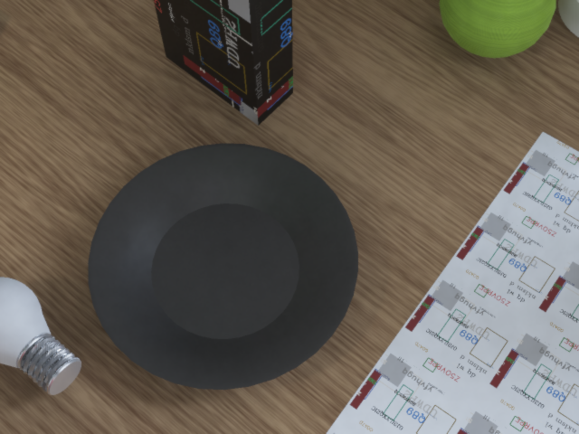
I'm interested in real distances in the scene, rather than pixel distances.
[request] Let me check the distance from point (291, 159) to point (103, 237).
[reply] A string stretched from point (291, 159) to point (103, 237) would measure 12.8 cm.
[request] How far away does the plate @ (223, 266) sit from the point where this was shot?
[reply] Relative to the camera, the plate @ (223, 266) sits at a depth of 53.9 cm.
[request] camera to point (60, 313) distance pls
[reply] Measured from the camera, point (60, 313) is 53.0 cm away.
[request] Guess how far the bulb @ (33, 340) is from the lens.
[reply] The z-distance from the camera to the bulb @ (33, 340) is 48.4 cm.
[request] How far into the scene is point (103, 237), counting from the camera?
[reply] Point (103, 237) lies at roughly 53.2 cm from the camera.
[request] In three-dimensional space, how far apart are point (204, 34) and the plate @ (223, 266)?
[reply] The vector from point (204, 34) to the plate @ (223, 266) has a length of 14.8 cm.
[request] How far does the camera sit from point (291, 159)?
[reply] The z-distance from the camera to point (291, 159) is 55.5 cm.
